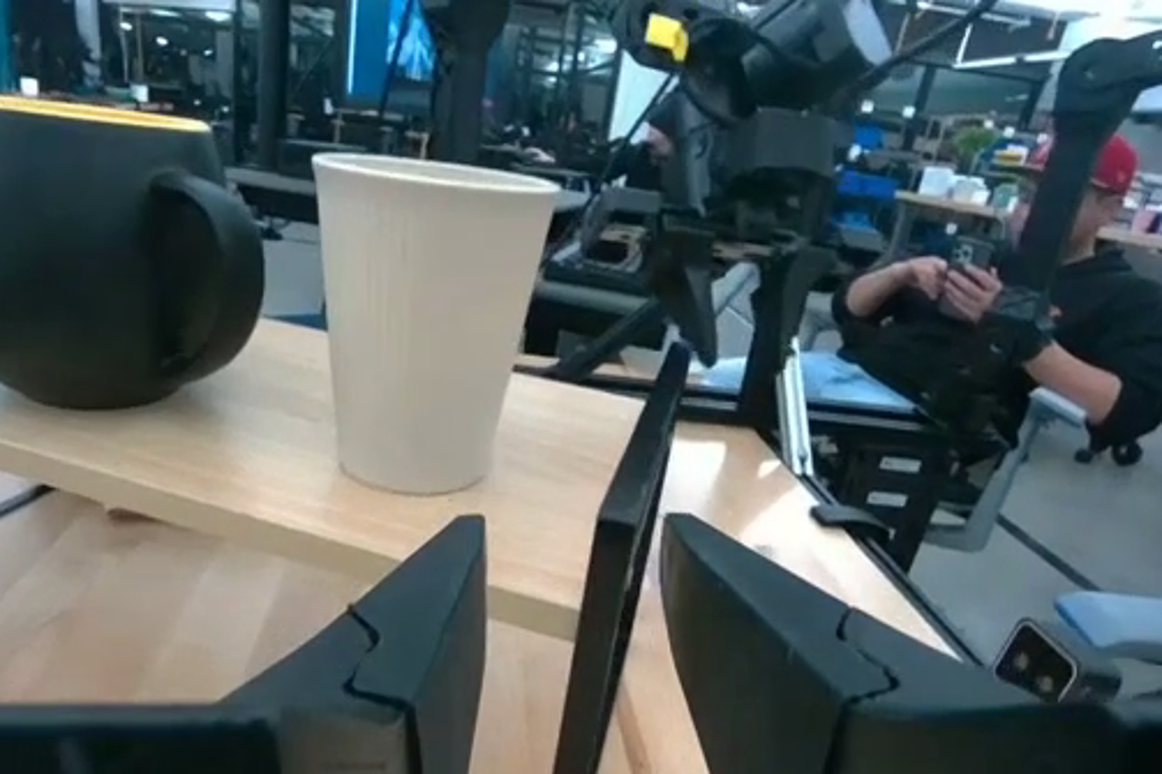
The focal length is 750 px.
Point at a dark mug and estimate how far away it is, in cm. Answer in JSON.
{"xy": [95, 241], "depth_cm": 24.3}
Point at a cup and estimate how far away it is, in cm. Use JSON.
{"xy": [435, 227], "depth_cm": 21.6}
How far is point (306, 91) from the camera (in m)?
1.19
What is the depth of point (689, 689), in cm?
9.4
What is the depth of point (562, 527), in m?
0.25
